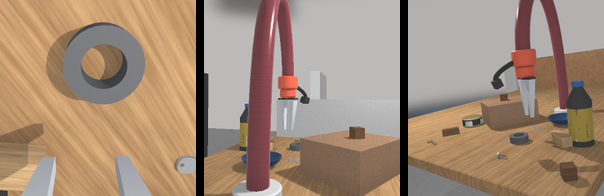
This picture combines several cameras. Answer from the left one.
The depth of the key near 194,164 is 21.3 cm.
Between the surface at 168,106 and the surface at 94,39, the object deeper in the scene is the surface at 168,106.
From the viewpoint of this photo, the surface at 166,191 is 22.9 cm away.
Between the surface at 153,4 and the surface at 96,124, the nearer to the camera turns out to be the surface at 153,4.
